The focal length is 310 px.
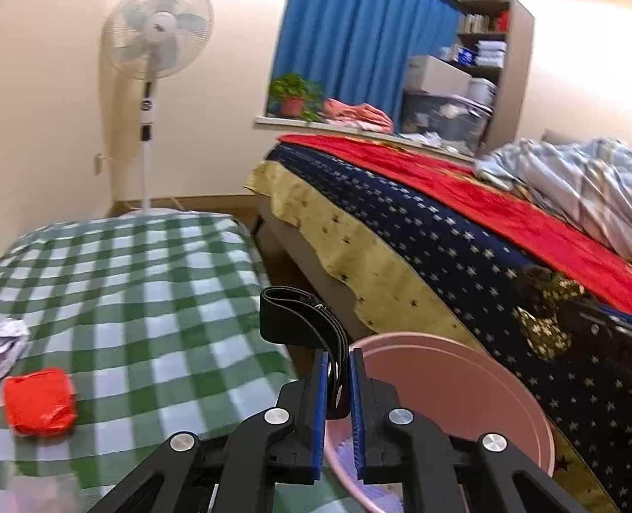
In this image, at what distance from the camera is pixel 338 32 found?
1.89 metres

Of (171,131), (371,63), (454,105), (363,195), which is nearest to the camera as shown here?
(363,195)

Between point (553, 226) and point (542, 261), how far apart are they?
0.21 m

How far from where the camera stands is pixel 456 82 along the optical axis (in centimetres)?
206.2

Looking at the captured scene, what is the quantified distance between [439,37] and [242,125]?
85.85 inches

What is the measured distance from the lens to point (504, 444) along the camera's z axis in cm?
5.4

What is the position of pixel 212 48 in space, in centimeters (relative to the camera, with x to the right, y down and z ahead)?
(-51.6, -101.3, 116.0)

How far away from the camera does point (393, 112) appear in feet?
7.70

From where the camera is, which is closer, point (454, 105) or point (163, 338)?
point (163, 338)

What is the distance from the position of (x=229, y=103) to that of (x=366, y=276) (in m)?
1.26

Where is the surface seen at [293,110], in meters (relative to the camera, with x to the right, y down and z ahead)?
(-0.146, -0.892, 1.708)

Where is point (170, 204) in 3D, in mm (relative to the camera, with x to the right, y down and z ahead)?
(-730, -268, 1392)

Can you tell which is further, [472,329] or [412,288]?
[412,288]

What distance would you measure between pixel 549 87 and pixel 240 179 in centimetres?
264.9

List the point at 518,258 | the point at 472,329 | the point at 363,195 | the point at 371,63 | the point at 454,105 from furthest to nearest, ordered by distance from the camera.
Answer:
the point at 371,63
the point at 454,105
the point at 363,195
the point at 472,329
the point at 518,258

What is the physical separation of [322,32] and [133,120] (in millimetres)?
1515

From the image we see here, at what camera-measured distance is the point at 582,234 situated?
48.7 centimetres

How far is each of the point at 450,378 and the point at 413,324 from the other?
112 mm

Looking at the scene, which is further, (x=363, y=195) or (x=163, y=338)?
(x=363, y=195)

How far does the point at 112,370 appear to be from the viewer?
0.21 m

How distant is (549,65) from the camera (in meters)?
1.70

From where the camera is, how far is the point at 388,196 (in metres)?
0.49

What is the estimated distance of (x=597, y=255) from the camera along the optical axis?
0.32 m
